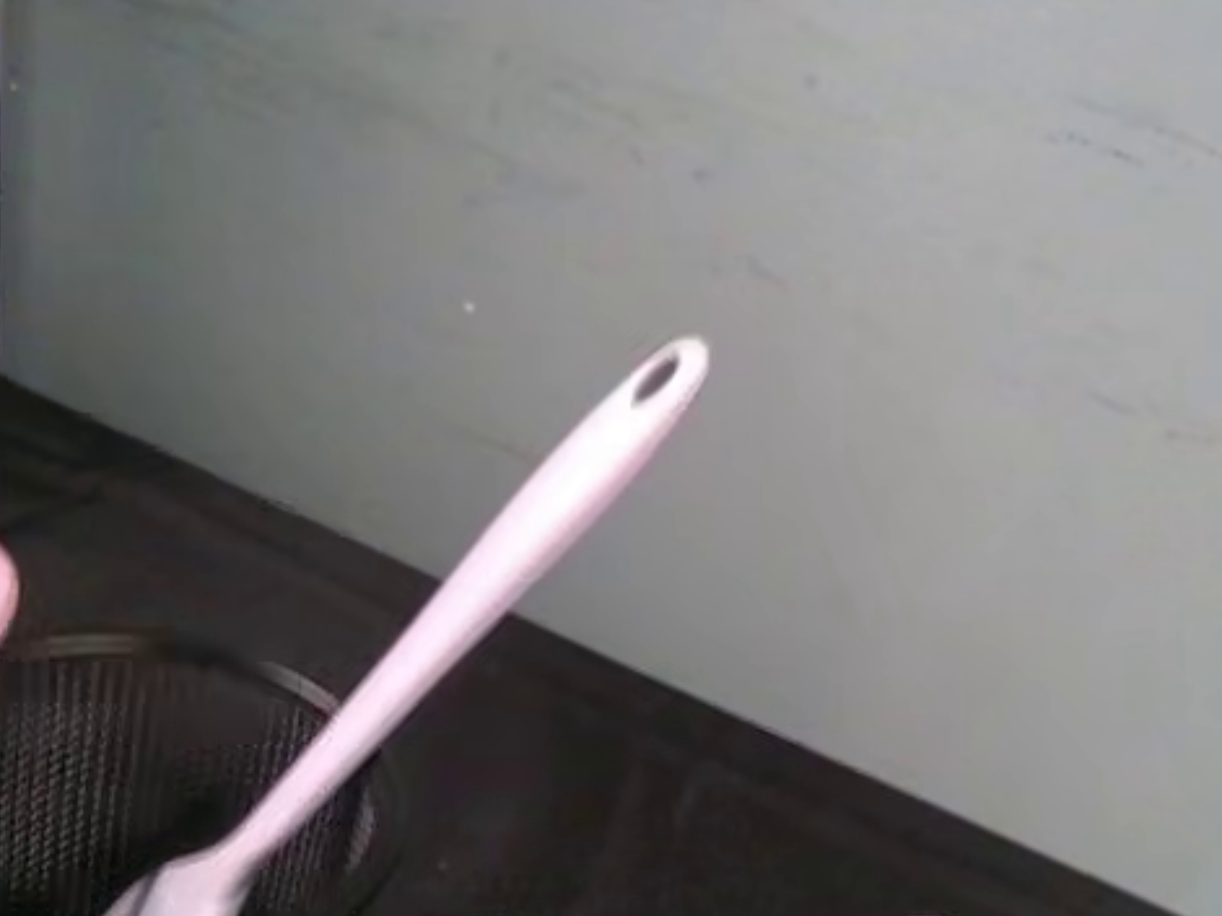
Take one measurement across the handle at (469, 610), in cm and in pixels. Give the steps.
Actual size ≈ 1.1 cm
Endpoints: (441, 584), (489, 628)
Size in the image = √((489 - 441)² + (628 - 584)²) = 65 px
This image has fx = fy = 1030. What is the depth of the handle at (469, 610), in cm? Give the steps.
Distance = focal length · actual size / size in the image = 1030 · 1.1 / 65 = 17.4 cm
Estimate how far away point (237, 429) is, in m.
0.831
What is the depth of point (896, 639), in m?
0.726
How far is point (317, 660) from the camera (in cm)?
37.9
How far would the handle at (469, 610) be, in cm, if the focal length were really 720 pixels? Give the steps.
Distance = focal length · actual size / size in the image = 720 · 1.1 / 65 = 12.2 cm
